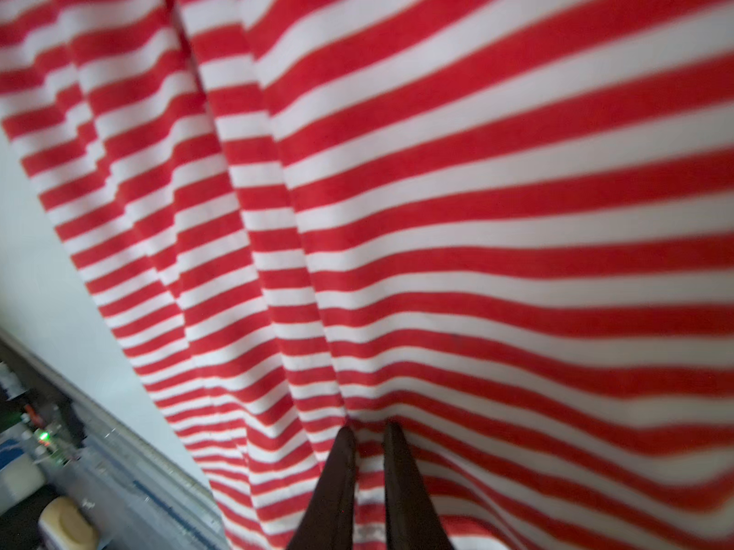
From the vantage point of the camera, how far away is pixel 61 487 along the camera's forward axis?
512 millimetres

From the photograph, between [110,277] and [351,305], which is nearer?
[351,305]

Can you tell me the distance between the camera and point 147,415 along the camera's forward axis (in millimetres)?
204

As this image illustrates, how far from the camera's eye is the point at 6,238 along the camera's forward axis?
0.647ft

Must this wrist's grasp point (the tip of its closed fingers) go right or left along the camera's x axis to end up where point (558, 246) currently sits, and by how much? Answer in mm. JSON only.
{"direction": "right", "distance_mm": 35}

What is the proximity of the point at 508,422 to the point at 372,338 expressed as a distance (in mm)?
38

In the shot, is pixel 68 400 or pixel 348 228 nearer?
pixel 348 228

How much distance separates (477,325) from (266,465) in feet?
0.361

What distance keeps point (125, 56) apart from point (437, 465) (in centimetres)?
13.3

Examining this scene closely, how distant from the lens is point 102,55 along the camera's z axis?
0.249 feet

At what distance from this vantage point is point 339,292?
82 millimetres

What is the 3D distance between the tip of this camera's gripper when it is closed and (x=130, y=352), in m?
0.118

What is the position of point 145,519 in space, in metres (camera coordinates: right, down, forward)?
(-0.214, 0.221, 0.303)

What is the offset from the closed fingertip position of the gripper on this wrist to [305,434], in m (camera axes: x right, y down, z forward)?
(-0.024, 0.010, 0.026)

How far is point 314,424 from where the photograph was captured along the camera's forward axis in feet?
0.362

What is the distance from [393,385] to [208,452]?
127 millimetres

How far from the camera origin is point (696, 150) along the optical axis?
1.75 inches

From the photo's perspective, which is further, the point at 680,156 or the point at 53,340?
the point at 53,340

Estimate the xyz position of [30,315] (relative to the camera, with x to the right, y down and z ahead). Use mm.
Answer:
(-265, 29, 245)

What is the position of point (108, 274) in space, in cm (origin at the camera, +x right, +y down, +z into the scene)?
(-10.1, 0.0, 12.1)

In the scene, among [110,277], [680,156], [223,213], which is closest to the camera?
[680,156]

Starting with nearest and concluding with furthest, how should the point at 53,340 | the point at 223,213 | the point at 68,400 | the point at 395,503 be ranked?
the point at 395,503 < the point at 223,213 < the point at 53,340 < the point at 68,400

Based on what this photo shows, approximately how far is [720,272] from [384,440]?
7.9cm

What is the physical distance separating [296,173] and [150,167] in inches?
1.94

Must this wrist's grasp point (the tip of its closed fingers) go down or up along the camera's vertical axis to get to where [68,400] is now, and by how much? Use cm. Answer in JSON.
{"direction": "down", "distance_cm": 5.5}

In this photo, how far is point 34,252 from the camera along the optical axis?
0.609ft

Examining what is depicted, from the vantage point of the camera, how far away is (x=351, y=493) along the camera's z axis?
0.074 meters
